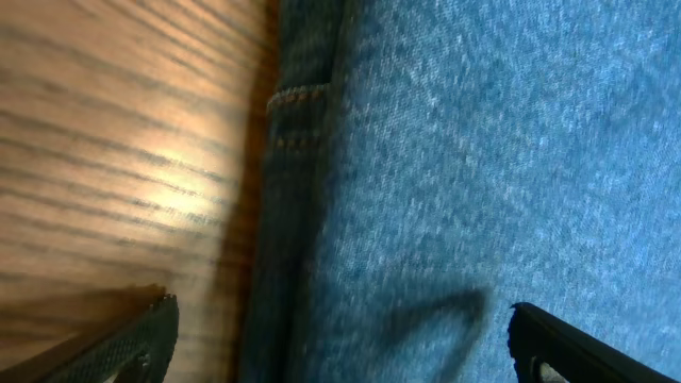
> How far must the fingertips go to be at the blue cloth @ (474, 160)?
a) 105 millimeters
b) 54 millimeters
b)
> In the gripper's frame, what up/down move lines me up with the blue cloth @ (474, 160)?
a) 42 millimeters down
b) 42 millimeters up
b)
